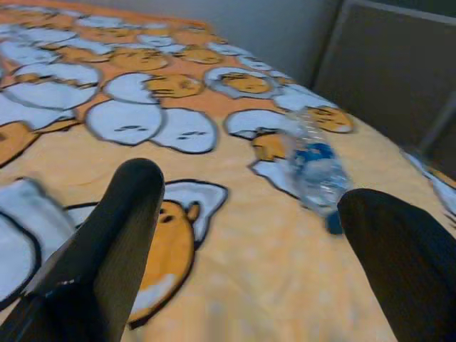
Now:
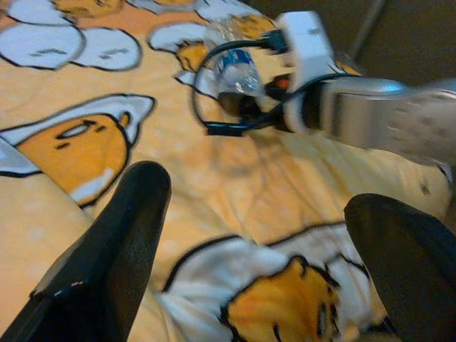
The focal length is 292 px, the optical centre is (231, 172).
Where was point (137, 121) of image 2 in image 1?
[208, 214]
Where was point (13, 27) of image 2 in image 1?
[105, 102]
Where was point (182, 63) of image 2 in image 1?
[257, 152]
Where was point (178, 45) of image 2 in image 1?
[254, 133]
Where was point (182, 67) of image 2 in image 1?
[257, 156]
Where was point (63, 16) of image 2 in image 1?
[150, 95]
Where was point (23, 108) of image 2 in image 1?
[96, 185]
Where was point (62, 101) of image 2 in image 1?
hidden
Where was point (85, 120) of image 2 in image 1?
hidden
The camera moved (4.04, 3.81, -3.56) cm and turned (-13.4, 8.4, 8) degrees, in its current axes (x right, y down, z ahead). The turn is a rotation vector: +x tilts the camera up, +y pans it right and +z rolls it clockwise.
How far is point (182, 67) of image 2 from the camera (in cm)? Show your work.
In image 1: (257, 156)
Lens distortion: small
With the camera's turn undone = (257, 156) rotated by (13.4, -8.4, -8) degrees = (207, 85)
Shift in x = 207 - 182 = 25 px
Pixels from centre = 207 - 231 = -24 px
Depth = (focal length * move right - pixels from centre * move ahead) / shift = (292 * 4.04 - (-24) * (-3.56)) / 25 = (1179.68 - 85.44) / 25 = 1094.24 / 25 = 43.8 cm
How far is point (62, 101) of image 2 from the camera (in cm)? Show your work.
In image 1: hidden, so can't triangulate
Estimated depth ≈ 33.5 cm
